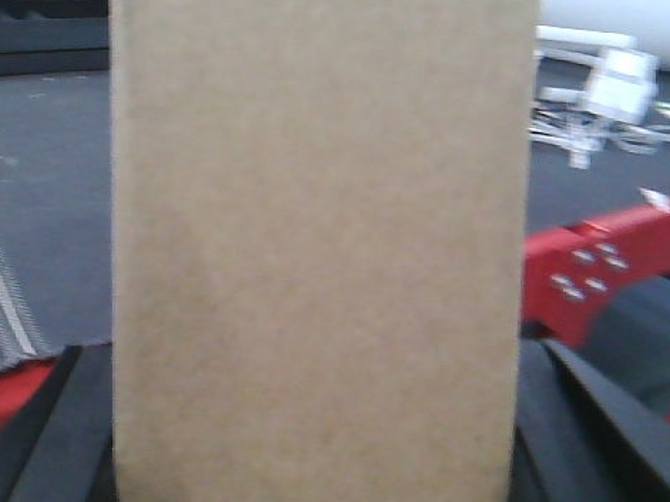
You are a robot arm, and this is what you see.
Q: Measure the straight-line distance from the point at (94,397) to the point at (216,53). Report lengths in centimetres.
A: approx 4.8cm
Q: How far off is the point at (94,397) from whoever took this picture? Report lengths in centimetres.
A: Around 9.4cm.
Q: Can you estimate how far the point at (68,182) is from the point at (191,275)? Report lengths in centimetres.
A: About 79.7cm, straight-line.
Q: What's the camera depth reading for the point at (191,275)? Report lengths in centimetres.
A: I'd say 8.4cm.
Q: Which is more close to camera, the point at (332,472) or the point at (68,182)?
A: Should be the point at (332,472).
Q: How far is the point at (322,120) from where the picture was taken? Report lengths in centimetres.
A: The point at (322,120) sits about 8.3cm away.
Q: If I'm looking through this camera, how far away is the point at (216,53)? Report lengths in centimetres.
A: Estimated at 8.1cm.
Q: camera to the point at (494,380) distance pls
Report lengths in centimetres.
A: Approximately 9.0cm.
